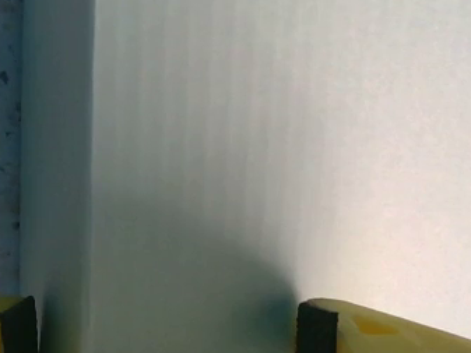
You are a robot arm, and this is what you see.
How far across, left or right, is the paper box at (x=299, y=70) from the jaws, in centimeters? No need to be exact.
2 to the right

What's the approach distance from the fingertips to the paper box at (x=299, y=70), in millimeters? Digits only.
15

